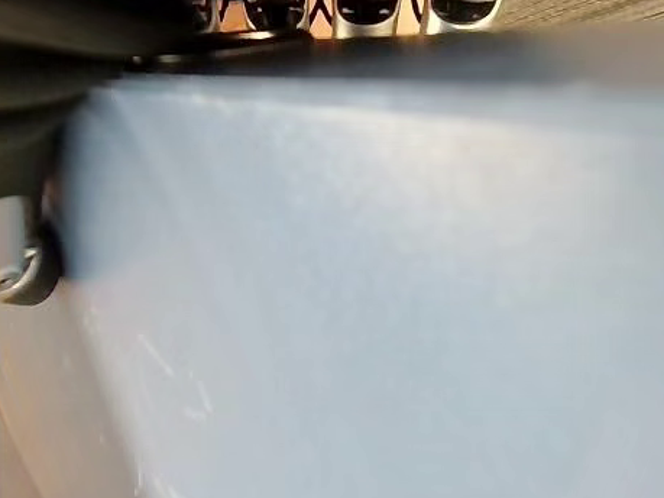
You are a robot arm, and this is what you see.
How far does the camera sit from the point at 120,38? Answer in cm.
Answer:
approx. 6.0 cm
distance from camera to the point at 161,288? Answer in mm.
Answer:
approx. 76 mm
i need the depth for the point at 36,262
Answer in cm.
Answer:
approx. 8.5 cm
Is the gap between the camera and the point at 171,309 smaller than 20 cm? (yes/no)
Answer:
yes
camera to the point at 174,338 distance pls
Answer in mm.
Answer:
approx. 79 mm
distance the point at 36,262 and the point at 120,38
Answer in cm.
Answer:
approx. 5.1 cm
